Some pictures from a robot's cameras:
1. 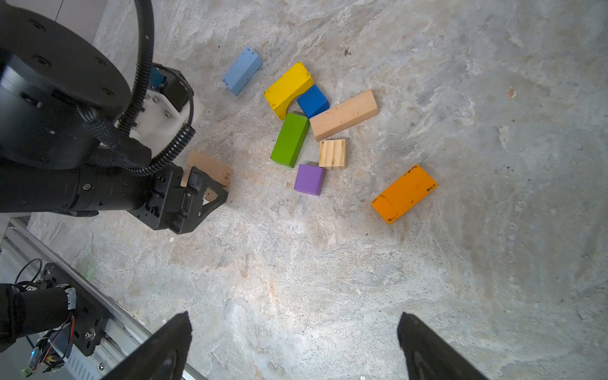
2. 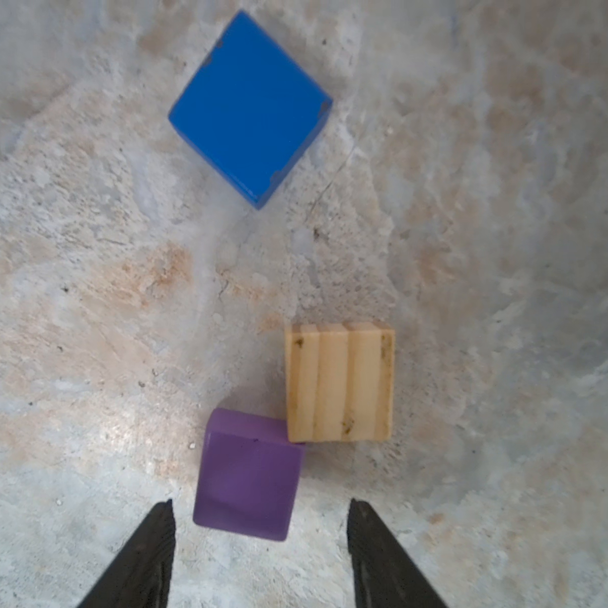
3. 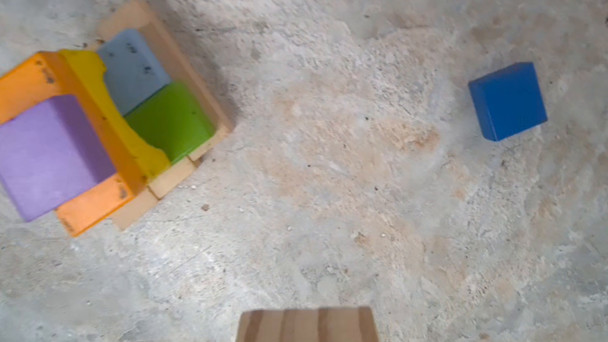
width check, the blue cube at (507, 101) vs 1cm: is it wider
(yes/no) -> yes
